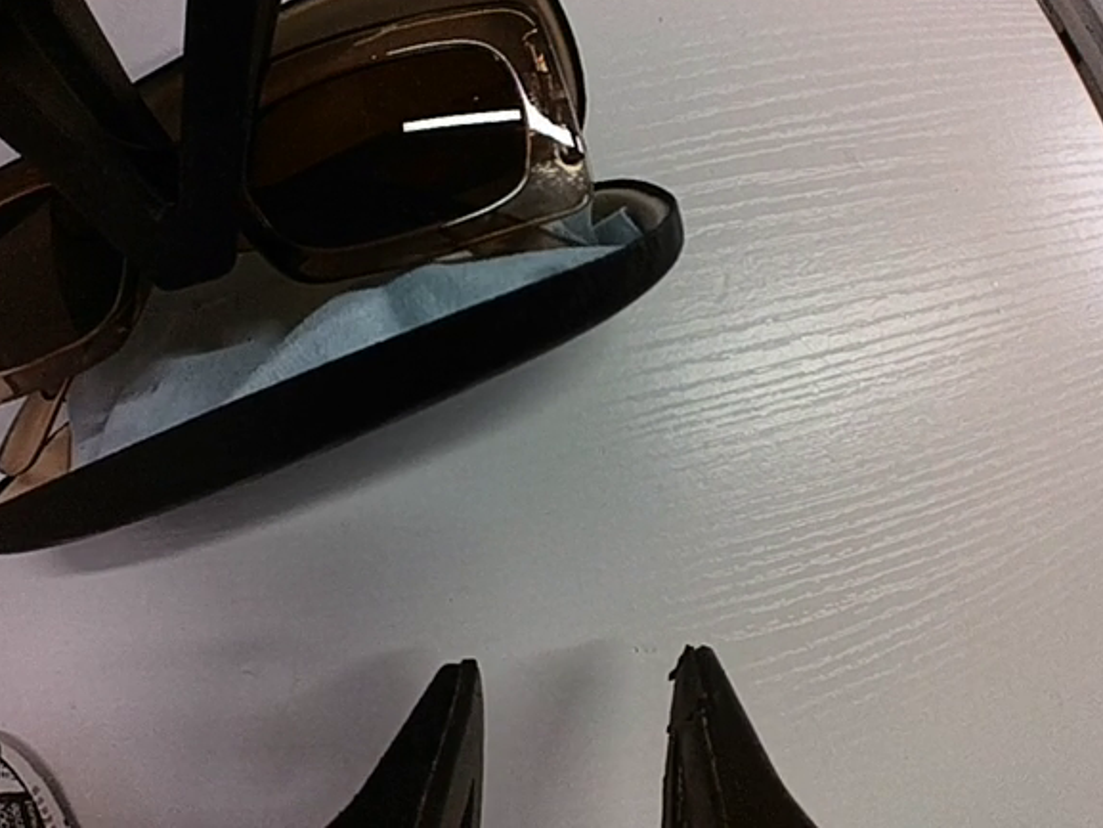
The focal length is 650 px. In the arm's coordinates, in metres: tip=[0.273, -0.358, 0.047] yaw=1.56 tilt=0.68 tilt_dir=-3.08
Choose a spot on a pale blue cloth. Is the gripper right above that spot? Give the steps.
Pale blue cloth: at (243, 310)
Where the gripper would land: (558, 645)
Error right in the picture ~ -0.071 m
Error up in the picture ~ 0.071 m
Picture right, in the arm's axes = (cos(yaw), sin(yaw)) = (cos(1.56), sin(1.56)) = (0.011, 1.000)
Picture up, in the arm's axes = (-sin(yaw), cos(yaw)) = (-1.000, 0.011)
Move = error right * picture right + error up * picture up = -0.071 * (0.011, 1.000) + 0.071 * (-1.000, 0.011) = (-0.072, -0.070) m
New position = tip + move = (0.273, -0.358) + (-0.072, -0.070) = (0.201, -0.428) m
Distance to move = sqrt((-0.072)**2 + (-0.070)**2) = 0.100 m
Lined up (within 0.02 m)? 0.100 >= 0.02, so no
